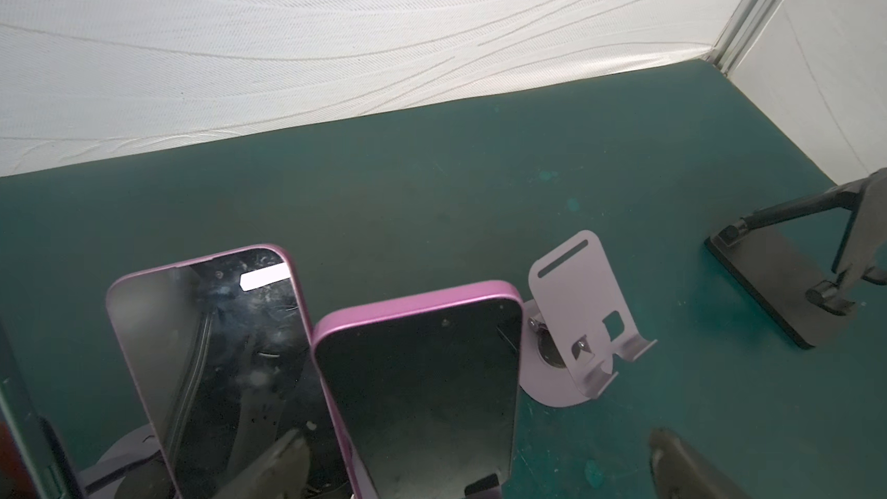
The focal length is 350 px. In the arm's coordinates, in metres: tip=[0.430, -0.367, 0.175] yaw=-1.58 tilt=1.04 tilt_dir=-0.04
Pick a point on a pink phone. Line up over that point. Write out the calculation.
Pink phone: at (416, 403)
Where the gripper would land: (461, 474)
Offset right in the image ≈ -0.020 m
Offset up in the image ≈ 0.020 m
Image right, in the arm's axes = (cos(yaw), sin(yaw)) = (cos(-1.58), sin(-1.58)) = (-0.009, -1.000)
Image up, in the arm's axes = (-sin(yaw), cos(yaw)) = (1.000, -0.009)
Move = offset right × image right + offset up × image up = -0.020 × (-0.009, -1.000) + 0.020 × (1.000, -0.009) = (0.020, 0.020) m
New position = tip + move = (0.430, -0.367) + (0.020, 0.020) = (0.450, -0.347) m
Distance to move = √(0.020² + 0.020²) = 0.028 m
Lined up before moving (within 0.02 m)? 0.028 ≥ 0.02, so no
